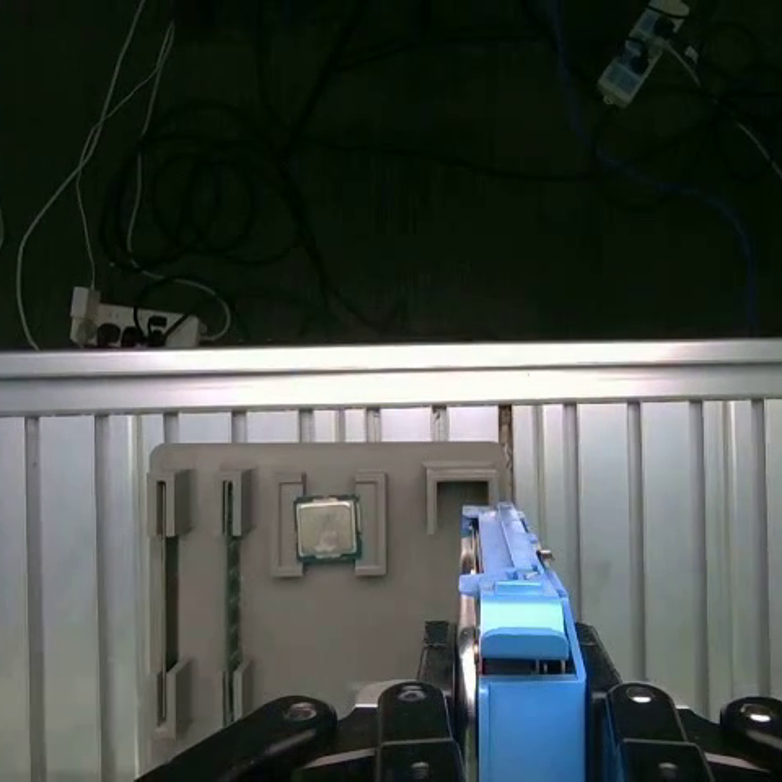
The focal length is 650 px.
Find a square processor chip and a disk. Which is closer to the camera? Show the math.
Square processor chip: at (328, 530), depth ≈ 36.5 cm
Disk: at (517, 628), depth ≈ 12.8 cm
Depths: 12.8 < 36.5
Answer: disk
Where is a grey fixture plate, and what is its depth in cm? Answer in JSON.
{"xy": [277, 654], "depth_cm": 37.3}
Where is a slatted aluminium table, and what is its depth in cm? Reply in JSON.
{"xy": [766, 536], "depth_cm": 40.4}
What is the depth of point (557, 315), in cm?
124.2
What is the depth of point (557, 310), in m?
1.242
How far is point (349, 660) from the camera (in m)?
0.376
